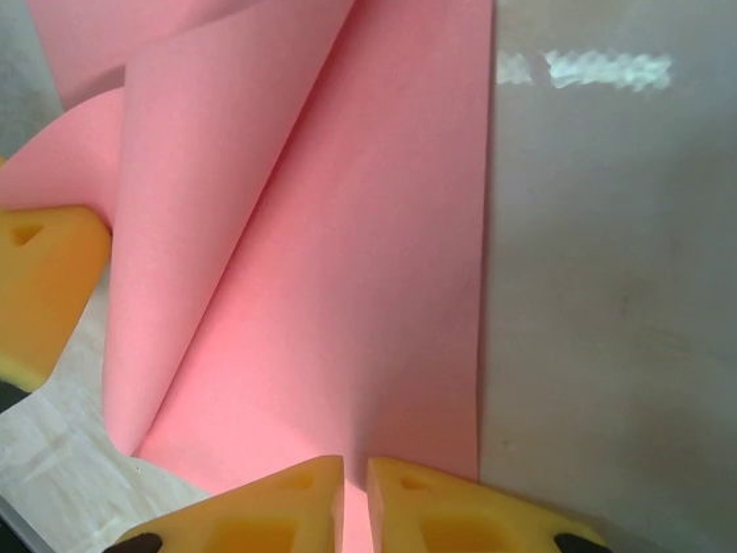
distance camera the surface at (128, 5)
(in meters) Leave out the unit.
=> 0.09
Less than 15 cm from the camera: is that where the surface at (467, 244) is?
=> yes
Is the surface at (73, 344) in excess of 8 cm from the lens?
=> yes
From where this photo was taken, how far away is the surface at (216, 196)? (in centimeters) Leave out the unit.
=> 8
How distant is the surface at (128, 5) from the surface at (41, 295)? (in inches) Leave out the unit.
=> 2
